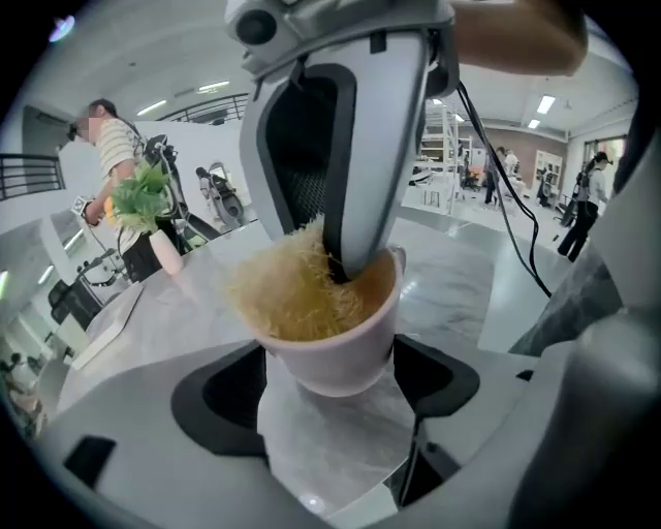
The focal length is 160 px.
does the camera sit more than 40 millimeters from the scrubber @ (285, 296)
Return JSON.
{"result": true}
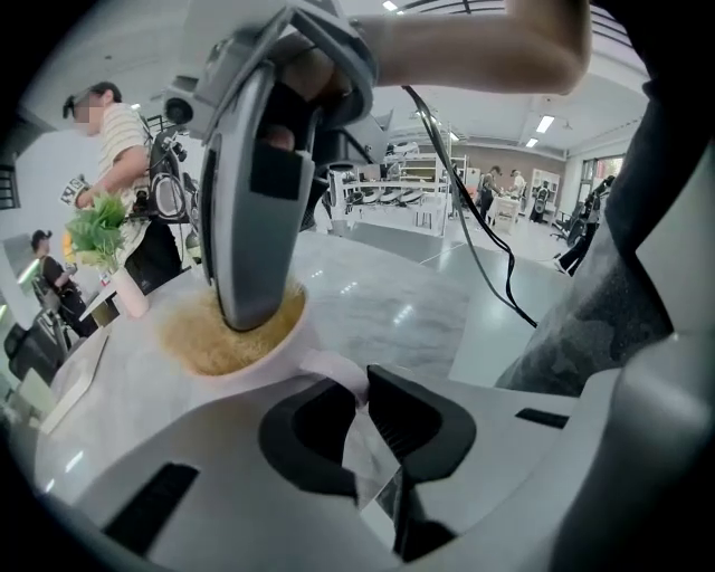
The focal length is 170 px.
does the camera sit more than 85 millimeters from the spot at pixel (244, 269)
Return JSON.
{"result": false}
